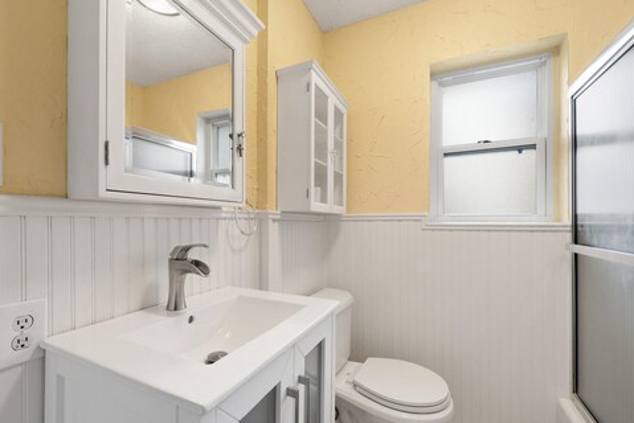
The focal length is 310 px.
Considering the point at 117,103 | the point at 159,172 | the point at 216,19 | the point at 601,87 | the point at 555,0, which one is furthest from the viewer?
the point at 555,0

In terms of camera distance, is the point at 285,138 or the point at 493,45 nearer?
the point at 285,138

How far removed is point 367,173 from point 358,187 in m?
0.09

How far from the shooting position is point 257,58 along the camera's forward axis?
140 centimetres

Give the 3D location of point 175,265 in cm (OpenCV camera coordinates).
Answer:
(-39, 15, 80)

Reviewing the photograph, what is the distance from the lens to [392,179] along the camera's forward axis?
71.8 inches

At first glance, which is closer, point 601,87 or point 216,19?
point 216,19

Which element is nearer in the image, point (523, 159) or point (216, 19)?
point (216, 19)

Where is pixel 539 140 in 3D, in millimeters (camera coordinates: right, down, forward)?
(1155, -363, 1736)

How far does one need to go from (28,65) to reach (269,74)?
3.04 feet

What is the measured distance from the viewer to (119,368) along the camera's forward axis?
0.46 m

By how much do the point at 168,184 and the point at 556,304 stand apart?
1713 mm

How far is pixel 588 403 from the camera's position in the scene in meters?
1.29

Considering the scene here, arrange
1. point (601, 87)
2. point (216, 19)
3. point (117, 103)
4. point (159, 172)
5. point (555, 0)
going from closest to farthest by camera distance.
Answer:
point (117, 103) < point (159, 172) < point (216, 19) < point (601, 87) < point (555, 0)

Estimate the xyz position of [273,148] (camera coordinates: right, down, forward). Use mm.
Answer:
(-209, -282, 1404)

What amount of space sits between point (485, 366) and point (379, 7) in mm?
2031

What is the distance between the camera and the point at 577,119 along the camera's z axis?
4.68 feet

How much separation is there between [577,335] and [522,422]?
497 millimetres

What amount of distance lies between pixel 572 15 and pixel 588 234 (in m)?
1.03

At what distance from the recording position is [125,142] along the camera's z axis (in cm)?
65

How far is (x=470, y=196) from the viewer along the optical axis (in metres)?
1.85

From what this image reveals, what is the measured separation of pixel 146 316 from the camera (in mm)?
750

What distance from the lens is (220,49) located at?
100 centimetres
